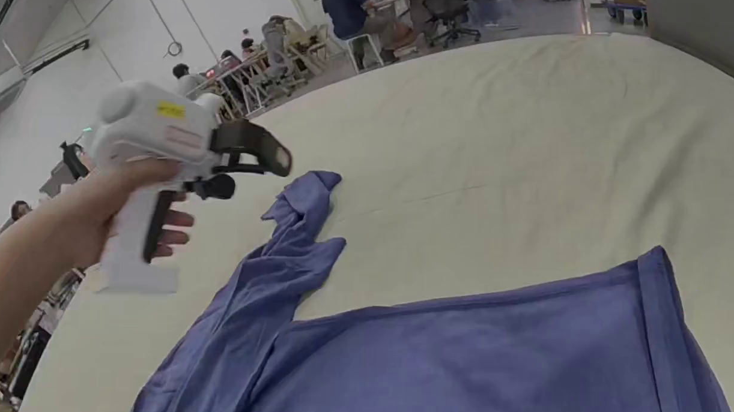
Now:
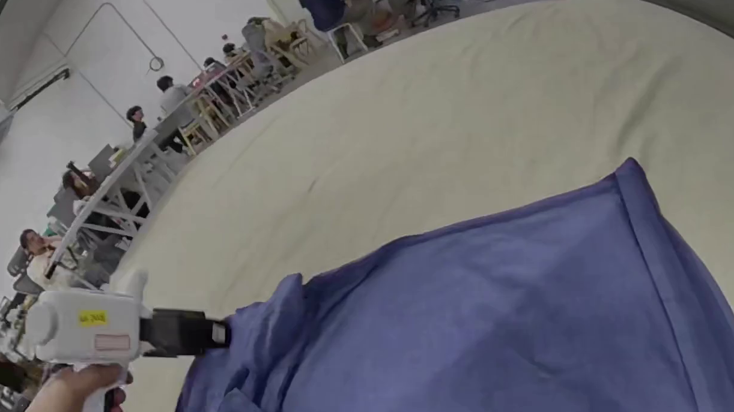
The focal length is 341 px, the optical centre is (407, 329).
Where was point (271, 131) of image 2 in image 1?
hidden
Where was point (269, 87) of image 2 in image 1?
[281, 89]
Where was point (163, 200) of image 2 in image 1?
hidden
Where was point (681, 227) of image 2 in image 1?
[703, 341]
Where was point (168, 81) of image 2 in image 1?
[183, 69]
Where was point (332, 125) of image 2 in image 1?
[324, 144]
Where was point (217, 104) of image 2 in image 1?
[227, 98]
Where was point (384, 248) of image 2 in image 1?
[348, 315]
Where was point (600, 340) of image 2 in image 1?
out of view
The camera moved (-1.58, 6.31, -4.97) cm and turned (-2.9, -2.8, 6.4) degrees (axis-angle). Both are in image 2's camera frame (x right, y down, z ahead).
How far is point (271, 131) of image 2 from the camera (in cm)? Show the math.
In image 1: hidden, so can't triangulate
Depth by eye: about 82.2 cm
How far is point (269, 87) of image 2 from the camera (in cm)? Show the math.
In image 1: (281, 89)
Lens distortion: too large to triangulate
Depth by eye: about 366.7 cm
